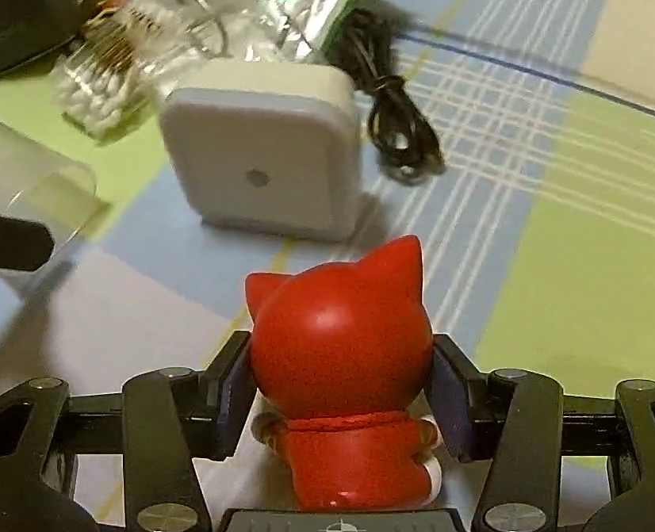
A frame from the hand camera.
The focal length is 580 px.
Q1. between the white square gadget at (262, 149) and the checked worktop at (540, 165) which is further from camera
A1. the checked worktop

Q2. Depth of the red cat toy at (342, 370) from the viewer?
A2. 4.6 inches

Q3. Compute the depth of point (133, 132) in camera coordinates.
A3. 10.1 inches

